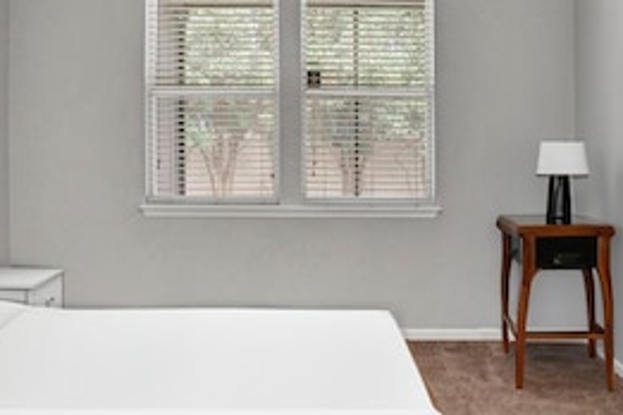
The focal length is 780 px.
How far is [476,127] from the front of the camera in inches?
189

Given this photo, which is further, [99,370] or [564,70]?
[564,70]

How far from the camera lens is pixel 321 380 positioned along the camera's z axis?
2.92 metres

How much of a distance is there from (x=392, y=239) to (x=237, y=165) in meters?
1.05

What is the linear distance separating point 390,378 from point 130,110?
2578 millimetres

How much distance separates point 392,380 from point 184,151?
7.81 feet

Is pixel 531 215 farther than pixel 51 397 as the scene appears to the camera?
Yes

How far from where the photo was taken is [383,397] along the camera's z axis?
2.79 metres

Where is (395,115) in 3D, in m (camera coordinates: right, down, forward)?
(0.51, -0.57, 4.81)

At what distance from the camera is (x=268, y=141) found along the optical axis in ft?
15.7

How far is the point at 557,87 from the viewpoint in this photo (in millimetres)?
4814

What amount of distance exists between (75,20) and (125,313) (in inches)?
76.5

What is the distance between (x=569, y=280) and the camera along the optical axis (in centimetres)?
486

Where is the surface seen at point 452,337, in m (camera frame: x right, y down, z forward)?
(0.85, 0.78, 4.87)

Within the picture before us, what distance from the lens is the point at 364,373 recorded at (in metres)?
2.99

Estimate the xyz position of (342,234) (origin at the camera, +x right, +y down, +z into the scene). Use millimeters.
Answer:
(187, 158, 4839)

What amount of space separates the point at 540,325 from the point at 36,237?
3.12m

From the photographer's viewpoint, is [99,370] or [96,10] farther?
[96,10]

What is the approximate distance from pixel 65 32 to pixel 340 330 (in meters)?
2.56

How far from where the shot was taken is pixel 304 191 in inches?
189

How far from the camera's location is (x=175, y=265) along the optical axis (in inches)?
190
